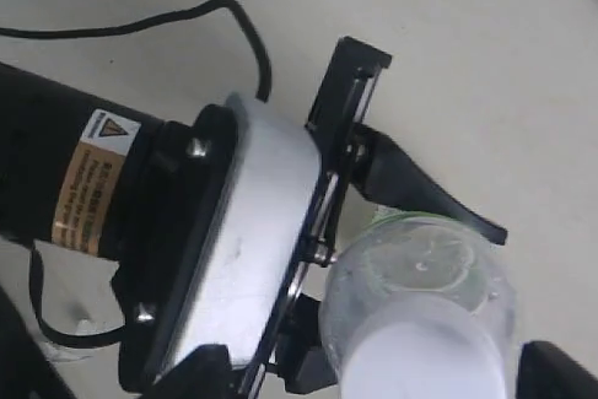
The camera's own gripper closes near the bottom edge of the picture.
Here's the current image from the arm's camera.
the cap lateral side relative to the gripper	right
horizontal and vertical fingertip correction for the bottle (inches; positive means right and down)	(0.4, -0.1)
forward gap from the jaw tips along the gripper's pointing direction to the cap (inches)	0.6
